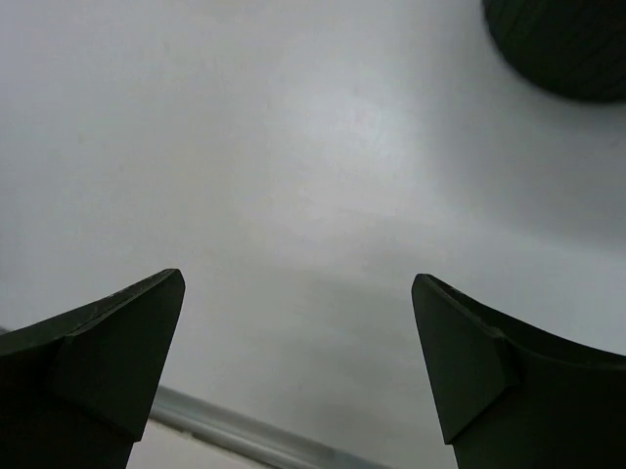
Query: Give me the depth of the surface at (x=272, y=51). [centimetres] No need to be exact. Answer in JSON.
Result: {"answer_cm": 34}
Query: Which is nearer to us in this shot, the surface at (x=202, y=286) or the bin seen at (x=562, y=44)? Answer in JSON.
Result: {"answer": "bin seen at (x=562, y=44)"}
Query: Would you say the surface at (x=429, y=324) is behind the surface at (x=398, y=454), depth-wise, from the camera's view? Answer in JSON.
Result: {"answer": false}
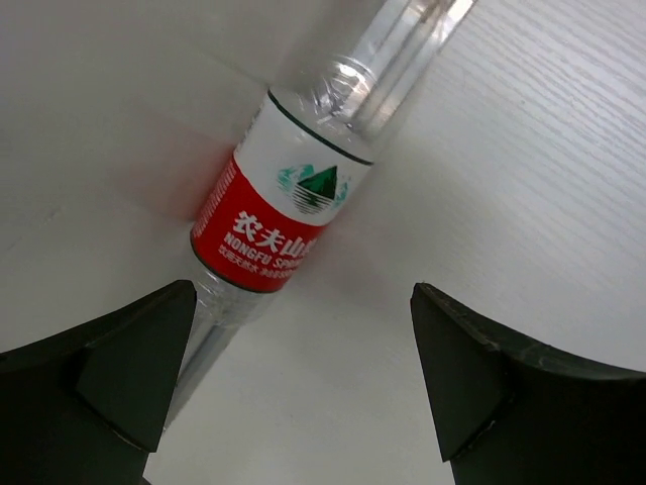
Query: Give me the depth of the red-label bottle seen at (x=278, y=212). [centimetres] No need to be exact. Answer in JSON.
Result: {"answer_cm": 19}
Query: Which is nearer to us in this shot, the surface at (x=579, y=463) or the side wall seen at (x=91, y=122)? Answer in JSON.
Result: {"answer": "surface at (x=579, y=463)"}
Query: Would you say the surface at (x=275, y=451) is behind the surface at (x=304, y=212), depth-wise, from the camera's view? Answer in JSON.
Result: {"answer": true}
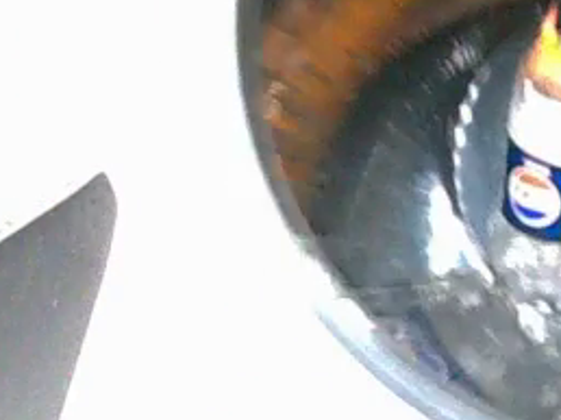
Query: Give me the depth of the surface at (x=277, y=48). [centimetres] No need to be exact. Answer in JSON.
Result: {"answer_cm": 26}
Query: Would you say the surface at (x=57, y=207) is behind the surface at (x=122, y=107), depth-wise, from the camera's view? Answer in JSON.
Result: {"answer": false}
